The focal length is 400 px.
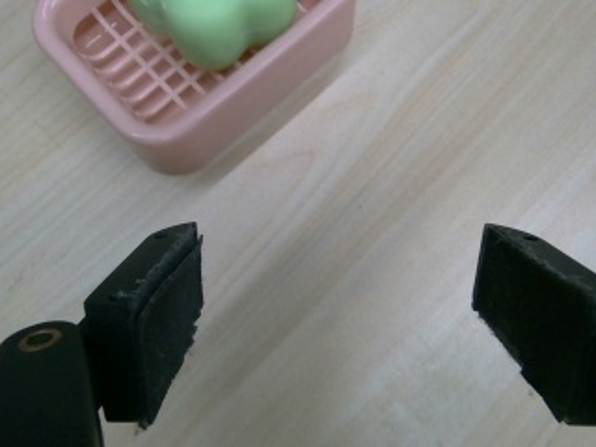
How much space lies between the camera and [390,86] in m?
0.19

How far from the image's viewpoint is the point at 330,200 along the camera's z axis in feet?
0.59

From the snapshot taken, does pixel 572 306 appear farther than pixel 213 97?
No

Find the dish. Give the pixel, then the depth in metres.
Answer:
(189,131), 0.151 metres

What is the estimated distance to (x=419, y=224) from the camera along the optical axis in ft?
0.58

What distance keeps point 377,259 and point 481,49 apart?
0.382 ft

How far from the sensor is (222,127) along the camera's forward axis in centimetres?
16.6

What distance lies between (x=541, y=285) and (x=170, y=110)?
0.15 m

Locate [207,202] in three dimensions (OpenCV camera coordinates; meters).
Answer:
(-0.040, -0.009, 0.178)

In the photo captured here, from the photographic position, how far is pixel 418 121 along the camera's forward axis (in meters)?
0.19

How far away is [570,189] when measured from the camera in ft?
0.60

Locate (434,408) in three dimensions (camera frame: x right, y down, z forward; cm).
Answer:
(5.7, 7.7, 16.5)

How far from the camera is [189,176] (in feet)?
0.59

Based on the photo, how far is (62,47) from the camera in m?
0.15

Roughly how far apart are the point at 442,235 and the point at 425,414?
7.5 cm

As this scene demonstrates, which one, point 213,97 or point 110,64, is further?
point 110,64

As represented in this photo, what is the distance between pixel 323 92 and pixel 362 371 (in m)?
0.13

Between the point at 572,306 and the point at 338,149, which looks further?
the point at 338,149
